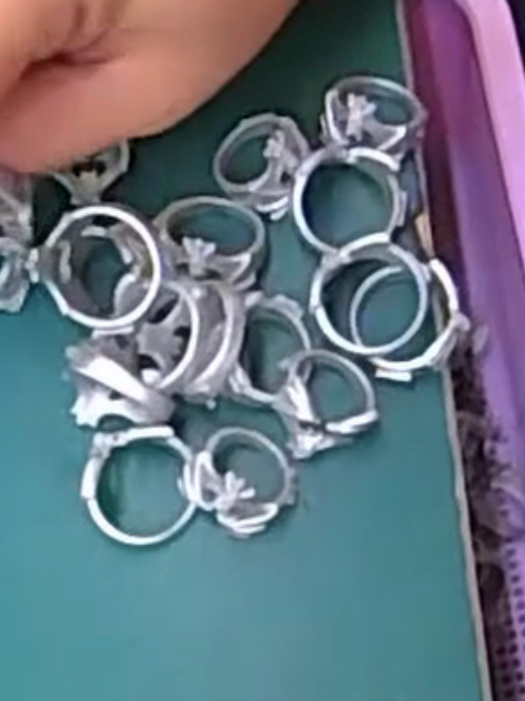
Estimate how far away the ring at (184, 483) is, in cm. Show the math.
Endpoints: (138, 426), (138, 547)
Actual size: about 2.6 cm
Size in the image = 547 - 426 = 121 px
Focal length: about 1320 px
Distance from the camera = focal length * actual size / size in the image = 1320 * 2.6 / 121 = 28.4 cm
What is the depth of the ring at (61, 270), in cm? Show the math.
Endpoints: (35, 267), (164, 267)
Actual size: about 2.7 cm
Size in the image = 164 - 35 = 129 px
Distance from the camera = focal length * actual size / size in the image = 1320 * 2.7 / 129 = 27.6 cm
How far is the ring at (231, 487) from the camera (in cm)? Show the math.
Endpoints: (243, 427), (243, 537)
Actual size: about 2.3 cm
Size in the image = 537 - 427 = 110 px
Distance from the camera = focal length * actual size / size in the image = 1320 * 2.3 / 110 = 27.6 cm
